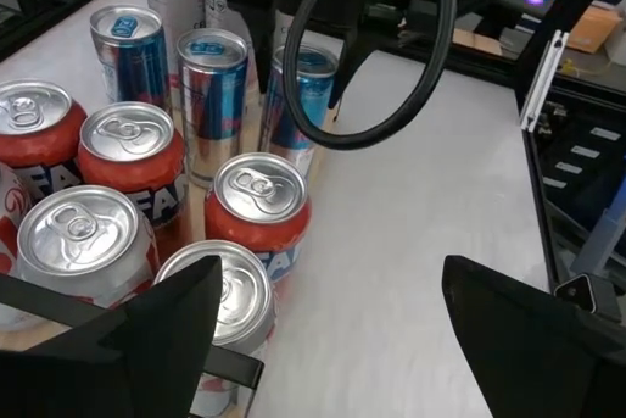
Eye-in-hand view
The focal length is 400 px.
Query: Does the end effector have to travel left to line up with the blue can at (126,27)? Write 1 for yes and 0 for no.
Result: 1
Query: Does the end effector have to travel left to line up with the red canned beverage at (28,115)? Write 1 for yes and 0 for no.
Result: 1
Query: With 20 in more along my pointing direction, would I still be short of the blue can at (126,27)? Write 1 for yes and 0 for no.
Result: 0
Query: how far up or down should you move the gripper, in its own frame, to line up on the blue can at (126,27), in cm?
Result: Move the gripper 7.9 cm up.
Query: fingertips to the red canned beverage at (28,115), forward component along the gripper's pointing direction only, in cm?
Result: 14.8 cm in the pointing direction.
